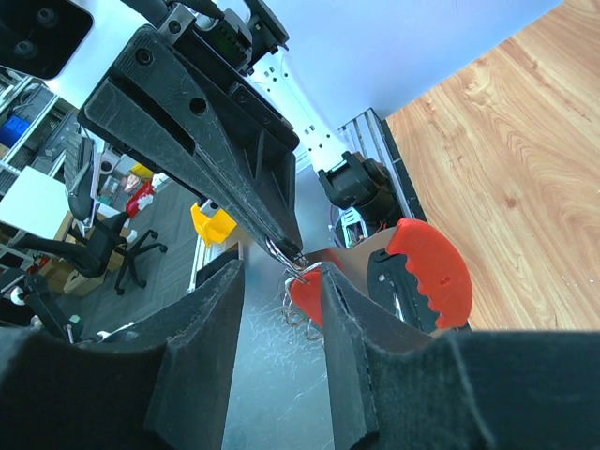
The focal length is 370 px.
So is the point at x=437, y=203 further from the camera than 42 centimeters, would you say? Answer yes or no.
yes
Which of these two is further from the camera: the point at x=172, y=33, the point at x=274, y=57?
the point at x=274, y=57
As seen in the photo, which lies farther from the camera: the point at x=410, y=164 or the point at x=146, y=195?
the point at x=146, y=195
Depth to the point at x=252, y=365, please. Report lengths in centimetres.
about 66 centimeters
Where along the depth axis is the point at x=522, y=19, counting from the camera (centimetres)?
about 71 centimeters
